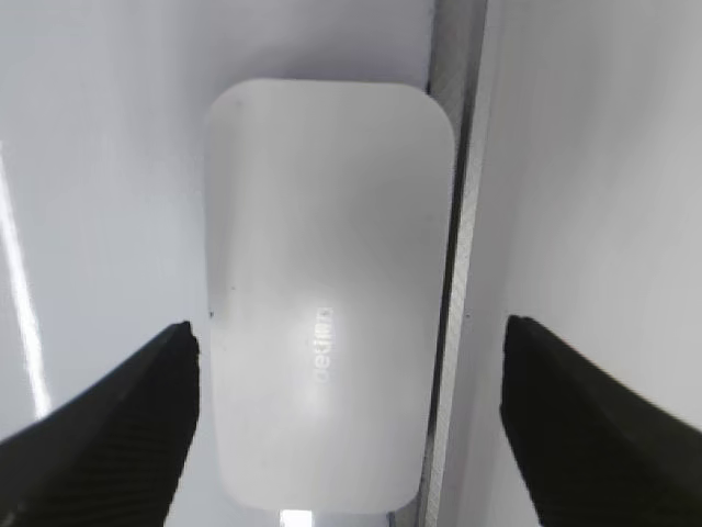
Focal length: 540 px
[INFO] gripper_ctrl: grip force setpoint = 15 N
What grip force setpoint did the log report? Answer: The log reported a grip force setpoint of 15 N.
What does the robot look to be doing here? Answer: It seems to be lining up its gripper over a white rounded rectangular object, maybe to pick it up.
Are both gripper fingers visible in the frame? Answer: Yes, both are.
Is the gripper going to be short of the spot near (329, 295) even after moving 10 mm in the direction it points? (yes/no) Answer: yes
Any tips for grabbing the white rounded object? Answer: Grip it gently across its long sides.
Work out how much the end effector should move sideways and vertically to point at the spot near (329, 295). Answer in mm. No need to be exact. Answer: left by 5 mm, then up by 0 mm
